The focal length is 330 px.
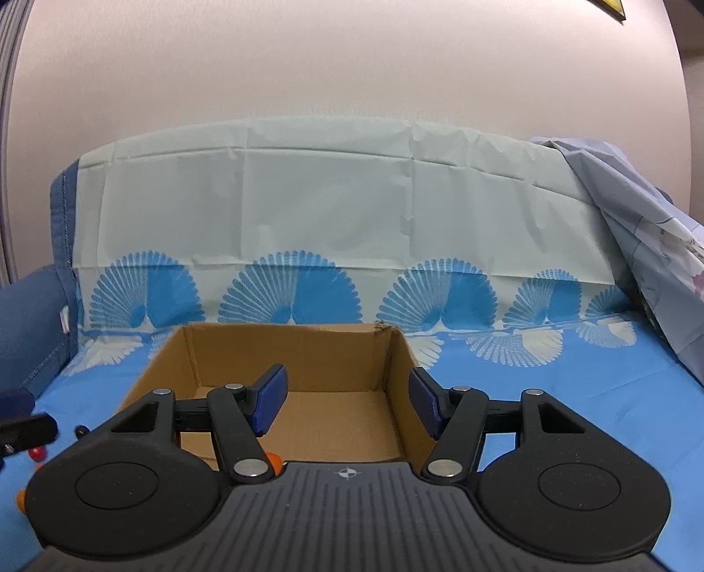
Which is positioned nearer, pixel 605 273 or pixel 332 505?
pixel 332 505

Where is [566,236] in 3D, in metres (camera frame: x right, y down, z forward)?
(0.531, -0.146, 0.667)

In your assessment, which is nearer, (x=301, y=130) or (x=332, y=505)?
(x=332, y=505)

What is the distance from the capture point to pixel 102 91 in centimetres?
56.2

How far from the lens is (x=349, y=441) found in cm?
35.3

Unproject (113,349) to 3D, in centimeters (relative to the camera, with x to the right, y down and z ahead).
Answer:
(-47.7, 10.9, 53.9)

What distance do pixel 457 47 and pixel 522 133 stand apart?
0.301 metres

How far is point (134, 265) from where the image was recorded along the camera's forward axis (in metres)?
0.544

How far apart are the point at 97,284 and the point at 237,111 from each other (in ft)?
1.627

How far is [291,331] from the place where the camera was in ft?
1.316

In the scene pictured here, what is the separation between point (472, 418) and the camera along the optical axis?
0.247 ft

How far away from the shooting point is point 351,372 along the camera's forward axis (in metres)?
0.429

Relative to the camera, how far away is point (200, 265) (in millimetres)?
570

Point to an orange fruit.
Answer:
(274, 462)

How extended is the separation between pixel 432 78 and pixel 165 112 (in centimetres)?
67.3

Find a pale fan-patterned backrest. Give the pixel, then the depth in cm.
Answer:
[308,229], 59.3 cm

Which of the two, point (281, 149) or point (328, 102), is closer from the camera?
point (281, 149)

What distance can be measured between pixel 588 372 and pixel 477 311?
0.274m

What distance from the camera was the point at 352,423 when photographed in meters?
0.383
